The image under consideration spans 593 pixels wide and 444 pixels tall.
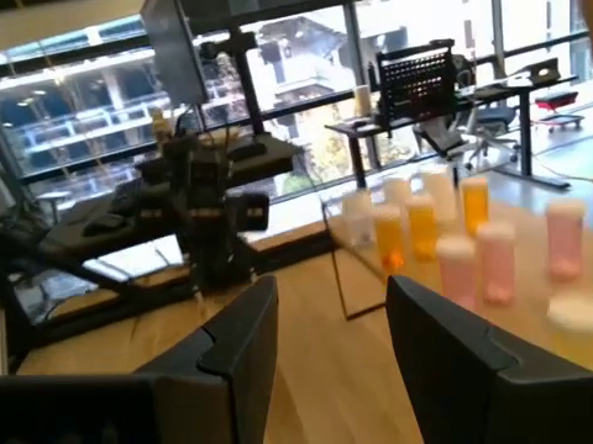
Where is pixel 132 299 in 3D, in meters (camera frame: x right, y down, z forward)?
(-0.297, 0.140, 0.727)

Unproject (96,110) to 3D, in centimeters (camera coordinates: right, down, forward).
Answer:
(-169.7, -95.1, 339.9)

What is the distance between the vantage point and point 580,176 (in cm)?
286.3

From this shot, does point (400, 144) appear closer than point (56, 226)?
No

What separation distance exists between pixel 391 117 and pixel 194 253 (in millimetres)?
1888

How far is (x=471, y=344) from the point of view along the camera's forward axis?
6.7 cm

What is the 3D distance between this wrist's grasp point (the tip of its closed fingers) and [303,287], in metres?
0.589

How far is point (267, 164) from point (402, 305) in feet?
3.479

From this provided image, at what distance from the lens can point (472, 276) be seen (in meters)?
0.298

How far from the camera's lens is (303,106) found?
376.5 centimetres

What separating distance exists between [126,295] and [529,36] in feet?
14.255

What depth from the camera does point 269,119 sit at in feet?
12.362

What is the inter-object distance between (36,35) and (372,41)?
2.894 meters

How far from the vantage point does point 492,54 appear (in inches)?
146.57

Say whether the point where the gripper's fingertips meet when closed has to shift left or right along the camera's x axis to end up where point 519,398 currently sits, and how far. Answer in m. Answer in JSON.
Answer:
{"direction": "right", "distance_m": 0.018}

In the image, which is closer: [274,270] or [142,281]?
[274,270]

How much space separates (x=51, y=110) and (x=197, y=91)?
9.494 feet

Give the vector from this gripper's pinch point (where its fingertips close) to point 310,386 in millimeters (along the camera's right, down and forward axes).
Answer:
(5, 176, 362)

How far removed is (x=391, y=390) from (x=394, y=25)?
3.747 meters

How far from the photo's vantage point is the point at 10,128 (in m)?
3.286

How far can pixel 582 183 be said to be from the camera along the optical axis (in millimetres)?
2792

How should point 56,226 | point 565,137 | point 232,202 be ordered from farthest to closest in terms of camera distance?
point 565,137, point 56,226, point 232,202

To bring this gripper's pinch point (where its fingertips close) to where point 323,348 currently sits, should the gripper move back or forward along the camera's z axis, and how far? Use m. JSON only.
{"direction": "forward", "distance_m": 0.421}

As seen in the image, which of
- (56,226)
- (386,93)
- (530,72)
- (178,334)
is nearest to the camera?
(178,334)

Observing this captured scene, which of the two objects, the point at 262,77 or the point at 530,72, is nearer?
the point at 530,72

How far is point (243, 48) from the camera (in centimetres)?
136.2

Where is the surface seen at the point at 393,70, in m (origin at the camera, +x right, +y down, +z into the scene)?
(0.563, -0.879, 2.309)
